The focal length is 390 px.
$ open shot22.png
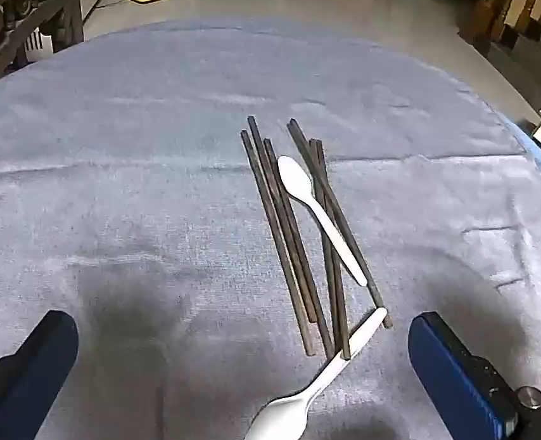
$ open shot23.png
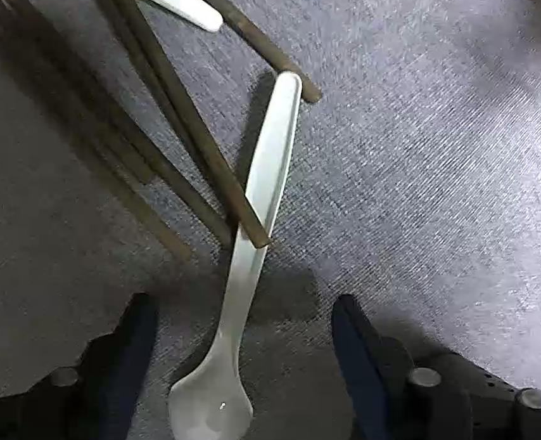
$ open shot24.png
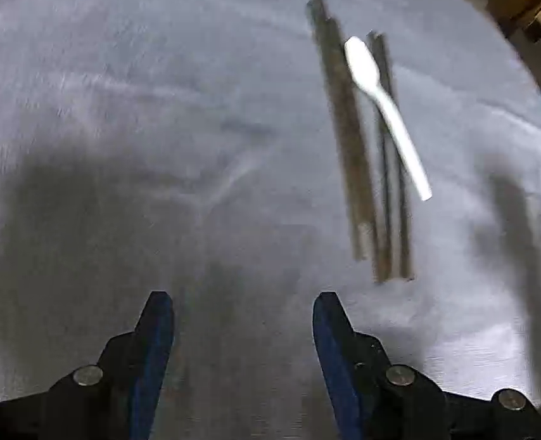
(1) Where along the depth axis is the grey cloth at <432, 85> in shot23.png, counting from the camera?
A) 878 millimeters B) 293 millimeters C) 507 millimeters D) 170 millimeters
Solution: D
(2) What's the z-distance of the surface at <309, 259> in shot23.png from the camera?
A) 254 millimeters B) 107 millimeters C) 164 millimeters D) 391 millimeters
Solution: C
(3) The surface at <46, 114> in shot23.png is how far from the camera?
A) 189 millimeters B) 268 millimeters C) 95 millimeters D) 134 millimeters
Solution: D
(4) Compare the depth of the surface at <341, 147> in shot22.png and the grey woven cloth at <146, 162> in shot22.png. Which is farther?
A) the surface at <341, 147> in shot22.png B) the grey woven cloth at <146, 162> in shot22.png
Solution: A
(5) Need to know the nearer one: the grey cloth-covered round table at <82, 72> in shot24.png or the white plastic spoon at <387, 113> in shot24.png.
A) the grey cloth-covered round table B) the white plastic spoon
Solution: A
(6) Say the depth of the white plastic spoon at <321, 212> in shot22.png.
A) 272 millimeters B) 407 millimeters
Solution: B
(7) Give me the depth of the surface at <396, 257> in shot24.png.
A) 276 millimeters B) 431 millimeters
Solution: A
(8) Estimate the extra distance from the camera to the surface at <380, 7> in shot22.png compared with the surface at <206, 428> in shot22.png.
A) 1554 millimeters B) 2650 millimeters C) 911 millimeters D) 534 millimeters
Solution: B
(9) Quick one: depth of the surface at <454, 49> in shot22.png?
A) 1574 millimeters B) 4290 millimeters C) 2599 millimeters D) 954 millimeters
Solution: C
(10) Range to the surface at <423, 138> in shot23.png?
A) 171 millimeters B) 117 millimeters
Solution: A
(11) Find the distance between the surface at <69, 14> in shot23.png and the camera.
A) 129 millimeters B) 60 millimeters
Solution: A
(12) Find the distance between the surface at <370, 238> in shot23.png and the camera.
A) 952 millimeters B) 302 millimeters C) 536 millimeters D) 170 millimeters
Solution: D
